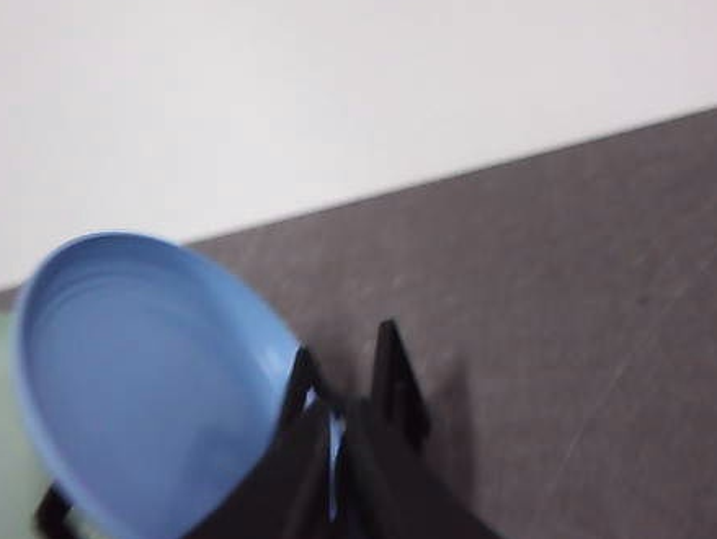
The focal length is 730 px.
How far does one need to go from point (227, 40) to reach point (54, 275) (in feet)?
1.402

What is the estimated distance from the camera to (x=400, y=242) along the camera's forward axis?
65.7 cm

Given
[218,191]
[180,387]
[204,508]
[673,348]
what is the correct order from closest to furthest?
[204,508]
[180,387]
[673,348]
[218,191]

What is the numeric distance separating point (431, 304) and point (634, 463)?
211mm

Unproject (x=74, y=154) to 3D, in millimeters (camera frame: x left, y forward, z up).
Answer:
(312, 796, 126)

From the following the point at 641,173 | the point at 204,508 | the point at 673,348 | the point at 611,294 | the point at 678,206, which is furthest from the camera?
the point at 641,173

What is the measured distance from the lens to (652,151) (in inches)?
25.84

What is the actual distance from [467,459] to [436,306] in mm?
161

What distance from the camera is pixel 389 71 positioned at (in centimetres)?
71.1

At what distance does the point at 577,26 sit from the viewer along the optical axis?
26.39 inches

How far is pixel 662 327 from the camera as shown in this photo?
45.2 centimetres

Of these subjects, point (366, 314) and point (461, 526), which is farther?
point (366, 314)

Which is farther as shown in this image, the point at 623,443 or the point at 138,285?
the point at 138,285

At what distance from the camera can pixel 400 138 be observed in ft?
2.444

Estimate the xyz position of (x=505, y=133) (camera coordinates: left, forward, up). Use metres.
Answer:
(-0.145, 0.729, 0.135)

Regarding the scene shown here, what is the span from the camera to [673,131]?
2.217 feet

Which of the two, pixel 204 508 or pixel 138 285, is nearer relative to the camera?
pixel 204 508

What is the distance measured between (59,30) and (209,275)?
0.428 meters

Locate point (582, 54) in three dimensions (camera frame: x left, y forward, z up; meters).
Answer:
(-0.206, 0.682, 0.198)

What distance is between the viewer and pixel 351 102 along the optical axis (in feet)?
2.401

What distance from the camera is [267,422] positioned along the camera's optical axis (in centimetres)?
43.9

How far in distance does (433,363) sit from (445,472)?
99 millimetres
